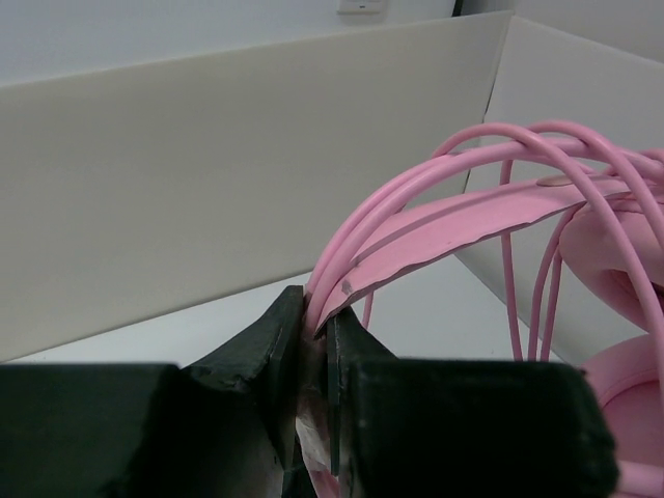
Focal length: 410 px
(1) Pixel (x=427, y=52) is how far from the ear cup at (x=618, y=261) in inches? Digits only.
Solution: 27.8
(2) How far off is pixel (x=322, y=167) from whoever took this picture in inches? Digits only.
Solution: 31.4
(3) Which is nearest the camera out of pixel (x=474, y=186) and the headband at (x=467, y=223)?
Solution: headband at (x=467, y=223)
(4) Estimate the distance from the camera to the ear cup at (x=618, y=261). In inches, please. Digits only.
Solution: 5.7
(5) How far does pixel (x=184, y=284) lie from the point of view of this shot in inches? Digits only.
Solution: 32.8
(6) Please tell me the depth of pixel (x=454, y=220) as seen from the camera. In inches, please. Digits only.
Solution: 4.9
